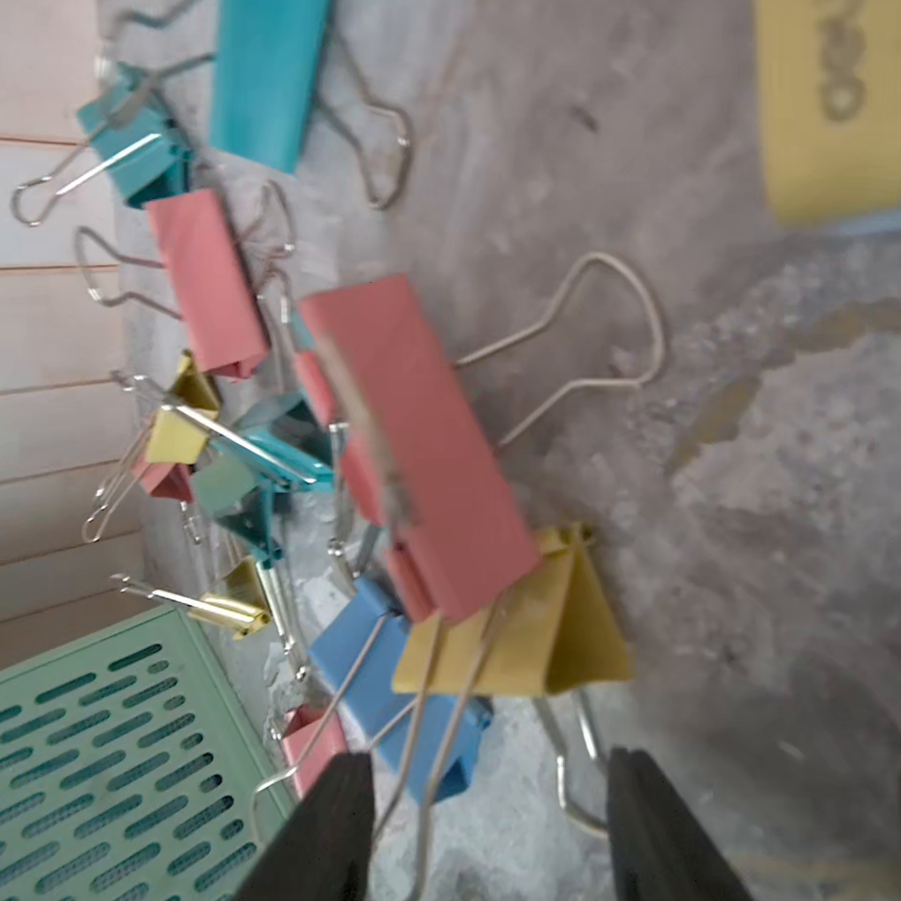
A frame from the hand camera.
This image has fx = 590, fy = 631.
(1) Should the TCP slide left or right to align with the pink clip at (189, 224)? Tell me briefly.
Solution: Left, judging by the image.
(2) In the wrist-mounted camera's picture, how far above or below the tool's aim does the pink clip at (189, 224) appear? Tell me briefly.
Solution: A correction of 6.3 cm up.
(3) Compute the distance from the fingertips to the blue binder clip at (372, 703). Tell me briefly.
Solution: About 6.4 cm from the blue binder clip at (372, 703).
(4) What is the depth gap between the gripper fingertips and the yellow clip at (561, 647), along the approach direction only? Tell me briefly.
Solution: Roughly 1.1 cm ahead of the tips.
(5) What move in the plane normal to the approach direction makes the tool tip face the yellow clip at (561, 647) head-on? Tell me briefly.
Solution: Translate 1.0 cm to the right and 1.6 cm up.
(6) Depth estimate for the pink clip at (189, 224), please. Tell me briefly.
Solution: Approximately 18.0 cm.
